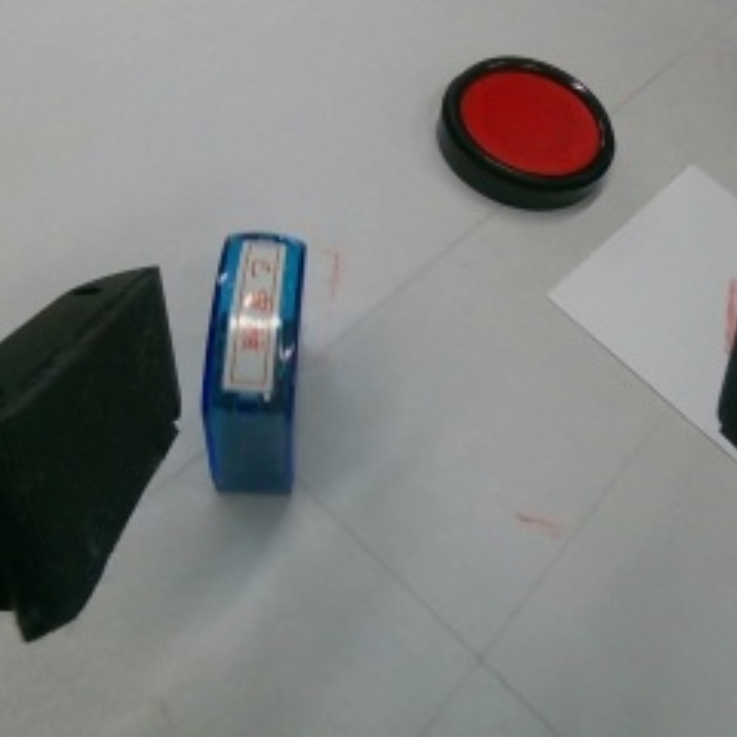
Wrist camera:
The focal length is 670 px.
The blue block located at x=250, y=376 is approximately 1.9 centimeters in width.
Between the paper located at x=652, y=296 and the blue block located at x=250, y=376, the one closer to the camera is the blue block.
